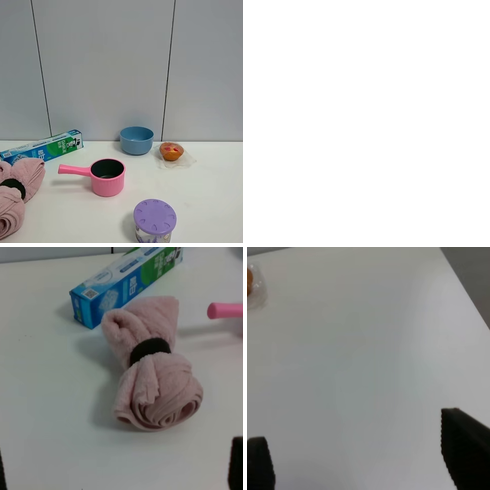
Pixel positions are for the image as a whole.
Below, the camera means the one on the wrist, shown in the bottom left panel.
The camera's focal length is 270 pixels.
Counting only the direction the gripper points, the towel at x=154, y=384 is ahead of the jaw tips by 16.8 centimeters.
To center on the towel at x=154, y=384, the arm must translate right.
